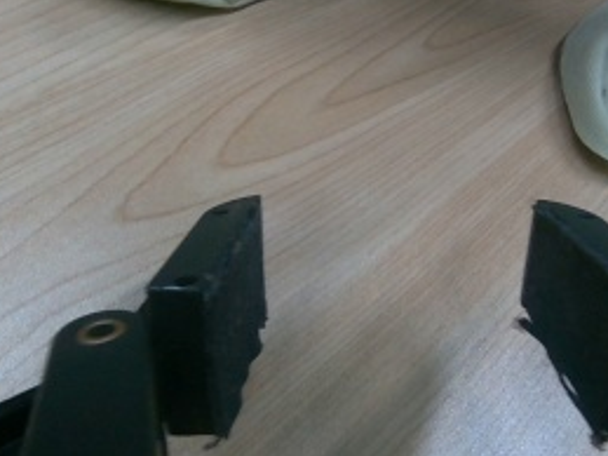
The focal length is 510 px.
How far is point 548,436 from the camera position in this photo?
11.1 cm

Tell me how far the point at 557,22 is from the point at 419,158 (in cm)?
10.6

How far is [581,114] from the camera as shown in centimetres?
15.8

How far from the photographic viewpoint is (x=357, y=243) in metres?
0.13

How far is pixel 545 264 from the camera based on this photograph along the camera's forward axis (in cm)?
8.7

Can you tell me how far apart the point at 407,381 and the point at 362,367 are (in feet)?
0.04

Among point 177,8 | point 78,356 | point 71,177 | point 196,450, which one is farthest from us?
point 177,8

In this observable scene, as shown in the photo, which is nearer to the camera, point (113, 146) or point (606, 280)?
point (606, 280)

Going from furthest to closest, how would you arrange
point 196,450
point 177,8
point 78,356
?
point 177,8
point 196,450
point 78,356

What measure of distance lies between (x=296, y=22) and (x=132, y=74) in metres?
0.06

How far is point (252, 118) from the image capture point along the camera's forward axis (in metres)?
0.15

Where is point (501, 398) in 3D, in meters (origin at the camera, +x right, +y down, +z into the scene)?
(0.046, 0.039, 0.114)

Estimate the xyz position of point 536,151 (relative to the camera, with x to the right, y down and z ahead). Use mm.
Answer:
(75, -25, 157)

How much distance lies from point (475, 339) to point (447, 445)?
0.03 meters

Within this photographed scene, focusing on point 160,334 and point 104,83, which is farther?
point 104,83

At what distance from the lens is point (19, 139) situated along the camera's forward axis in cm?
13.3

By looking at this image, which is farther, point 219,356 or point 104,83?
point 104,83

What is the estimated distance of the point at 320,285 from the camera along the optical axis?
0.12m

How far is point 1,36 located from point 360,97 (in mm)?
104

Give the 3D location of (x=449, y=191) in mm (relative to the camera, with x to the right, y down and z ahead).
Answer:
(42, -11, 144)

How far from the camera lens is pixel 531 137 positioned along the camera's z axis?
0.16m

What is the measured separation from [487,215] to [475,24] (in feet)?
0.29

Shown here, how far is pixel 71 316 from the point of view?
4.42 inches
